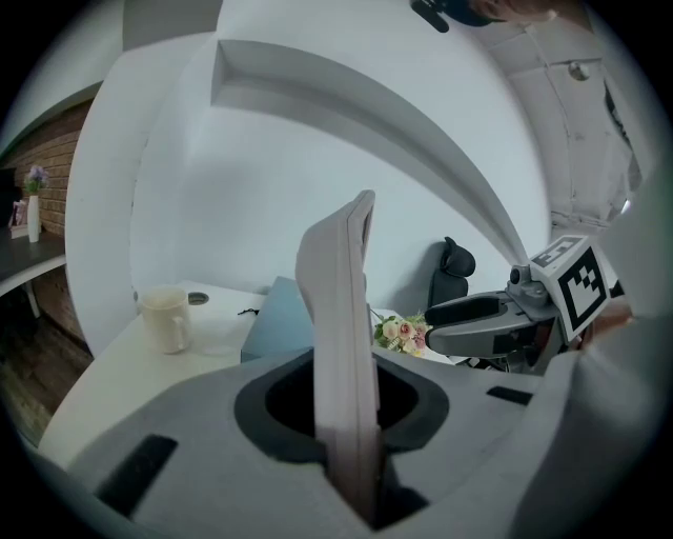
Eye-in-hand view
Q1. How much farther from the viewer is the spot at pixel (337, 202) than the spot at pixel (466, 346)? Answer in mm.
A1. Approx. 407 mm

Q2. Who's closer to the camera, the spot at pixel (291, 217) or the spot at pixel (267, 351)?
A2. The spot at pixel (267, 351)

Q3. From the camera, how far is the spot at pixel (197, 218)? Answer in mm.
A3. Approx. 397 mm

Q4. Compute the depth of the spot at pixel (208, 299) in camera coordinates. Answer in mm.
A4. Approx. 363 mm

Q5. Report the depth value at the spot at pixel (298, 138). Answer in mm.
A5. Approx. 419 mm

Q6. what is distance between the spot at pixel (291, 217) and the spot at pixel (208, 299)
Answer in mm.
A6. Approx. 349 mm

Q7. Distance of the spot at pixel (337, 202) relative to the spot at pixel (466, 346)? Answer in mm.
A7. Approx. 517 mm

